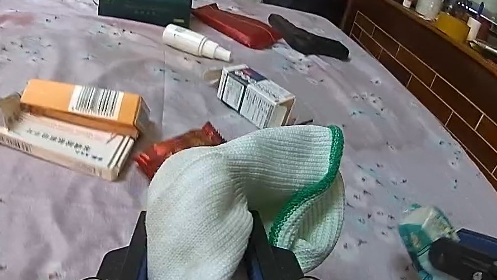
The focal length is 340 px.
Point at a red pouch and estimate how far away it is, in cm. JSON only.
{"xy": [239, 26], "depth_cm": 54.2}
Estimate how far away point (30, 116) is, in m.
0.260
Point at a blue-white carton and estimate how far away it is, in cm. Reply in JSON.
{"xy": [256, 96], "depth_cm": 32.8}
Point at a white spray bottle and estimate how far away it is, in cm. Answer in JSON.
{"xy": [194, 41], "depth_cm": 44.1}
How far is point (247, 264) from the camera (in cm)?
9.3
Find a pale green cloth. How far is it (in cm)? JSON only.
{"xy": [230, 208], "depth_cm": 9.6}
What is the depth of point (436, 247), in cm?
14.8
